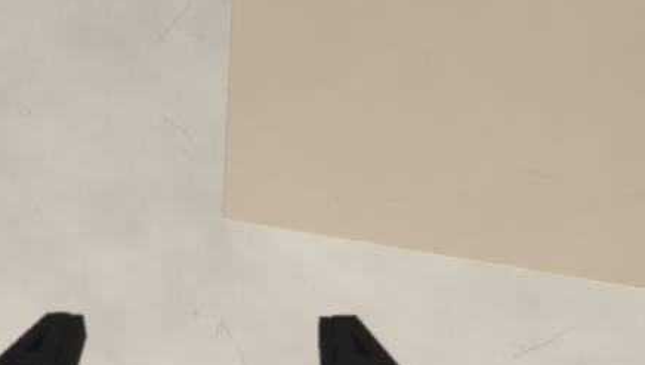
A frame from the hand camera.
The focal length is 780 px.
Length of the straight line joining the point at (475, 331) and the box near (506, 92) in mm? approx. 108 mm
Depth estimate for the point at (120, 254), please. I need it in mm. approx. 351 mm
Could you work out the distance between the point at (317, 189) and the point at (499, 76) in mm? approx. 74 mm
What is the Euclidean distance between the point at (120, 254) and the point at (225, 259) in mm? approx. 52 mm
